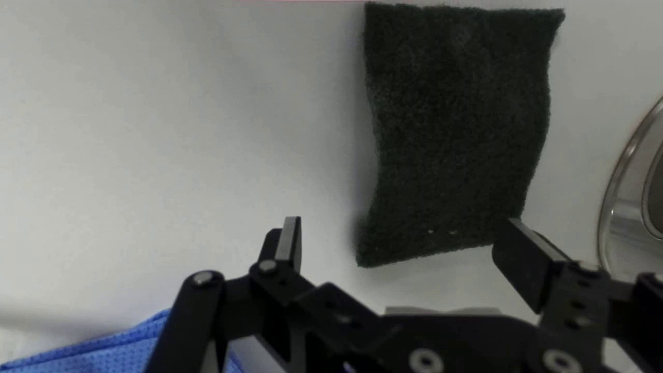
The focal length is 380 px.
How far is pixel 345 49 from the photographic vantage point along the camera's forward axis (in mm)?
194

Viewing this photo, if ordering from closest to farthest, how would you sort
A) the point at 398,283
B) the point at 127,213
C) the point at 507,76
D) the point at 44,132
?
1. the point at 44,132
2. the point at 127,213
3. the point at 507,76
4. the point at 398,283

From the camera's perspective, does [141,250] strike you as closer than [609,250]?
Yes

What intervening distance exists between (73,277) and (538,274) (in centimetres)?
20.8

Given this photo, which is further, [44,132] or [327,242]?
[327,242]

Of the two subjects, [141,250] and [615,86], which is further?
[615,86]

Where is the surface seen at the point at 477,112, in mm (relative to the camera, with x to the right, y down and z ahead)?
(83, -43, 216)

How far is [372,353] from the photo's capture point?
0.242 ft

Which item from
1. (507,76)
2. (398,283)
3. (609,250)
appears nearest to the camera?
(507,76)

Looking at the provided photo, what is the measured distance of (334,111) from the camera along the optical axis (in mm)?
202

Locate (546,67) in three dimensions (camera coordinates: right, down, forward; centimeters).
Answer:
(12.9, -7.3, 22.9)

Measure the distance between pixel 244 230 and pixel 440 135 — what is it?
0.121m

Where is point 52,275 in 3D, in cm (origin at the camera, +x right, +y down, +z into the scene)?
(-13.7, 4.3, 18.5)

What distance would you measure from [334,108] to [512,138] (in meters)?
0.111

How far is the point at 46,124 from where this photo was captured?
165mm

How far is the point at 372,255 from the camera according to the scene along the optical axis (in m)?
0.230

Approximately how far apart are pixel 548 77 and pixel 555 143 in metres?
0.047

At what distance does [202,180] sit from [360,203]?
0.296 feet

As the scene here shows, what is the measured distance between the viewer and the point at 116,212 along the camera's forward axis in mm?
185

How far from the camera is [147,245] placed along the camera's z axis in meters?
0.194

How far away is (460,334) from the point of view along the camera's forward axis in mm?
83

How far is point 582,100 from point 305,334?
0.263 m

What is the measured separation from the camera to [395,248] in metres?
0.234
